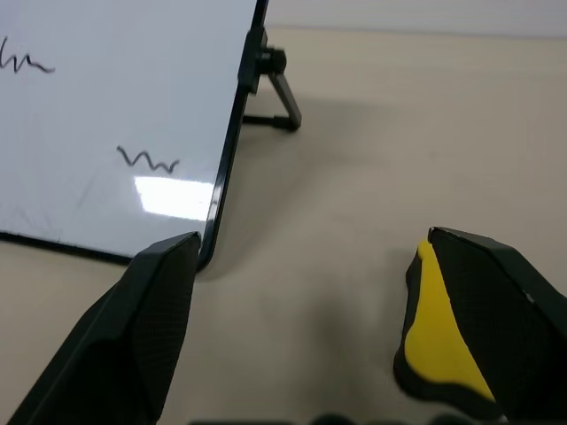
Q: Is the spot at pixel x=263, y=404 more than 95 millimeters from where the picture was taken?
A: Yep
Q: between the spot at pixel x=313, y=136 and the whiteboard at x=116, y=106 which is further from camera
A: The spot at pixel x=313, y=136 is more distant.
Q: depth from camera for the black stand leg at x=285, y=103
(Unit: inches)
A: The depth is 8.7 inches.
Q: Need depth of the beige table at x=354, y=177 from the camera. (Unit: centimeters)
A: 22.6 centimeters.
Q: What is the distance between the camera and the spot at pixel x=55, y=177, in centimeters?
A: About 19.0 centimeters from the camera.
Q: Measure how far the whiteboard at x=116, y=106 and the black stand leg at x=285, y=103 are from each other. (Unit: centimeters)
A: ~10.0 centimeters
